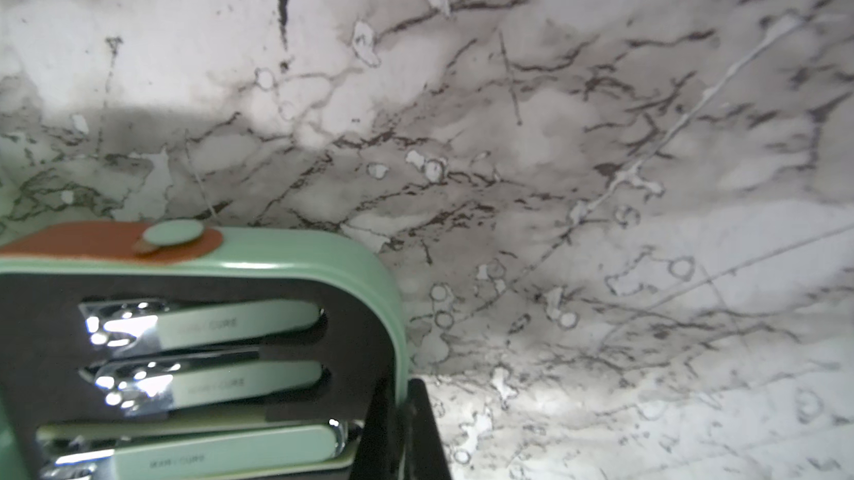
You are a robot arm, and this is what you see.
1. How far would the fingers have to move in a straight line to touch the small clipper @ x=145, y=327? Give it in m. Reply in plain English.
Distance is 0.066 m.
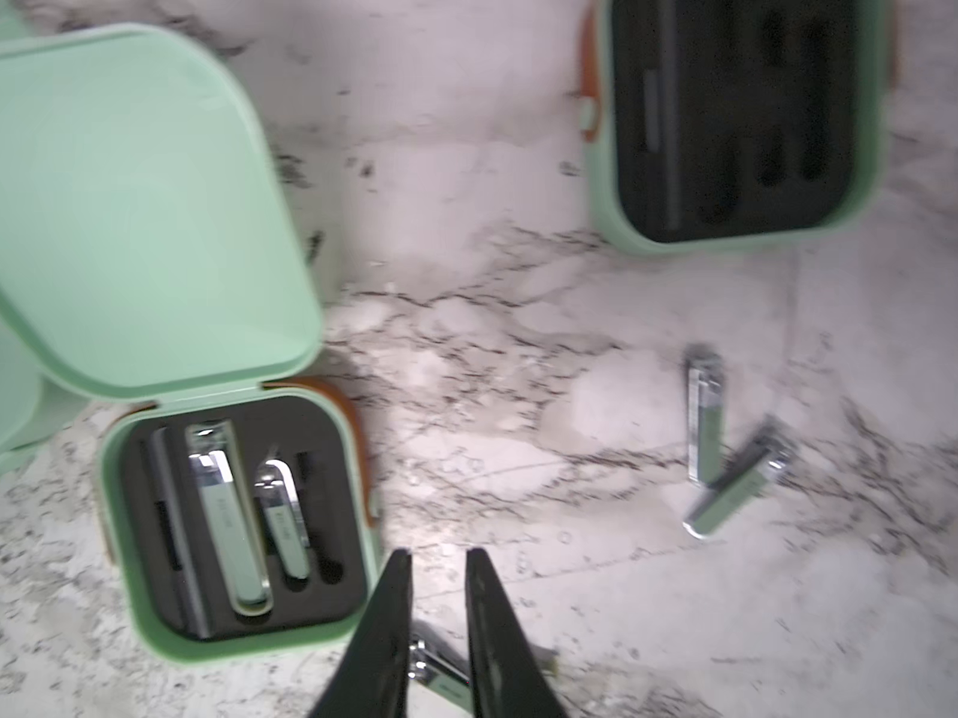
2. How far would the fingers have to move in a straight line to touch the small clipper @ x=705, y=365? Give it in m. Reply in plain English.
Distance is 0.153 m.
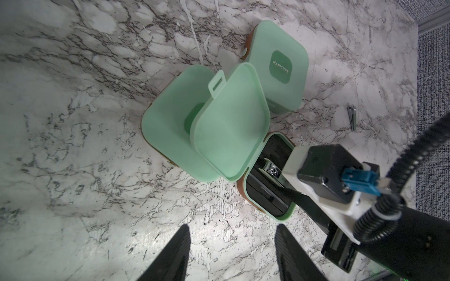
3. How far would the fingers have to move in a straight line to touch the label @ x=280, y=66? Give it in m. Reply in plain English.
Distance is 0.217 m.
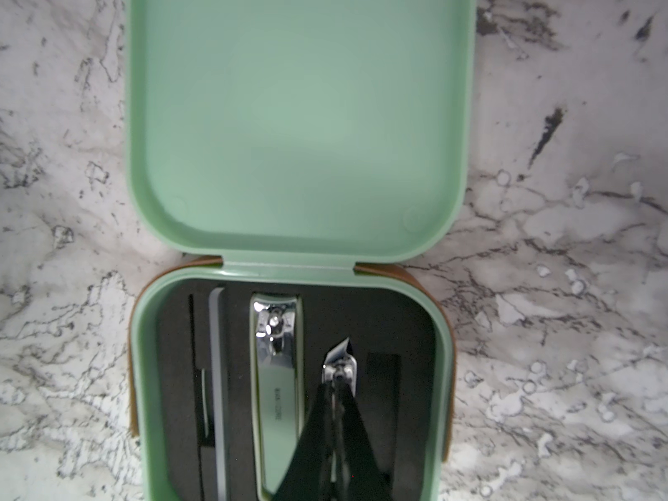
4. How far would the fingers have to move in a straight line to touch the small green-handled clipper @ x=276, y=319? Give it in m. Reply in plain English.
Distance is 0.034 m.
